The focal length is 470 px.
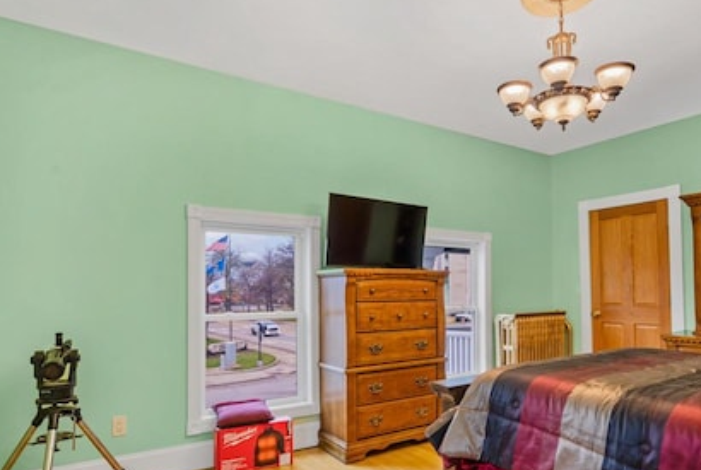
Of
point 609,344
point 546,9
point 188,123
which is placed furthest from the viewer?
point 609,344

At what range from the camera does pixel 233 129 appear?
3.49m

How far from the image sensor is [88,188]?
2996mm

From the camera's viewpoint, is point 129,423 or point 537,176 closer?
point 129,423

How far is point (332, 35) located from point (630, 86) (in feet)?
7.69

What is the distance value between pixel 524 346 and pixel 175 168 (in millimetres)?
3548

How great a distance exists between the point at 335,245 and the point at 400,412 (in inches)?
53.2

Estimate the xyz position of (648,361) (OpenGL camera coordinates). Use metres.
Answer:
(1.49, -0.63, -2.20)

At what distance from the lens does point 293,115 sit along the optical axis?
3.75 metres

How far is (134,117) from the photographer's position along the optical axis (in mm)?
3180

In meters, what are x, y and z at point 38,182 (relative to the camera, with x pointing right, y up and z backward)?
(-1.78, 0.29, -2.87)

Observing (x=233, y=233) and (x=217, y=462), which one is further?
(x=233, y=233)

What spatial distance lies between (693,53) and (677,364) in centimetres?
220

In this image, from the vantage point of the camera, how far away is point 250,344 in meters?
3.58

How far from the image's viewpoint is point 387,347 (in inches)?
135

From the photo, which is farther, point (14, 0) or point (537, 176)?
point (537, 176)

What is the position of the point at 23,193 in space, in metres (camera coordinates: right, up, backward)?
(-1.84, 0.22, -2.83)

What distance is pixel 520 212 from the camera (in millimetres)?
5043

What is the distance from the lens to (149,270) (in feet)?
10.2

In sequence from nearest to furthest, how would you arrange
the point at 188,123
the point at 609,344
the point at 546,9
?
the point at 546,9 < the point at 188,123 < the point at 609,344

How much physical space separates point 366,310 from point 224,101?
1790 millimetres

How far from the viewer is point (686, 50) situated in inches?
120

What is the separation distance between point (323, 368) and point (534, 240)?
290 cm
